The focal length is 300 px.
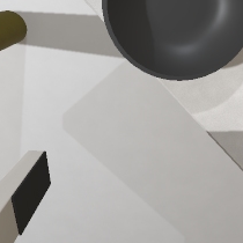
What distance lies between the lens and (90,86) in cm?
92.2

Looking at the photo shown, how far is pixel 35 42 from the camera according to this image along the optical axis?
884mm

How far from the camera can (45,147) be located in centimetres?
104.6

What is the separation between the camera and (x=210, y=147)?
96.1cm

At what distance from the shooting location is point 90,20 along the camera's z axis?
829 mm

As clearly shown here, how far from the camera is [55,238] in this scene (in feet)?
4.040

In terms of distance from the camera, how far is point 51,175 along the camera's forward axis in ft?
3.595

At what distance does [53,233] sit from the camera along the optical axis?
1218mm

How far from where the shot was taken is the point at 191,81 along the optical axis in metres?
0.216
